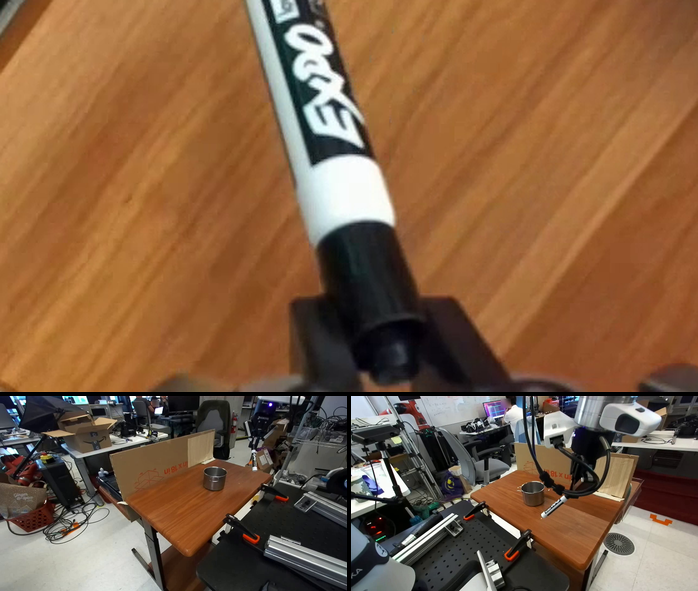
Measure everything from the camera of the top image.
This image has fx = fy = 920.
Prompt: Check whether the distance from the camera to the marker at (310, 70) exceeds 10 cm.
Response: yes

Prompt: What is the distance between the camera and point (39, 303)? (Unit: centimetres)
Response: 28 cm

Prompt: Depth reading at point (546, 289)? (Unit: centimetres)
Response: 32 cm

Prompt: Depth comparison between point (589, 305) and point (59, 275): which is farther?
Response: point (589, 305)

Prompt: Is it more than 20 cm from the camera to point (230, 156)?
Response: yes

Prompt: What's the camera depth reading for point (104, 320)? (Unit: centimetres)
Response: 28 cm

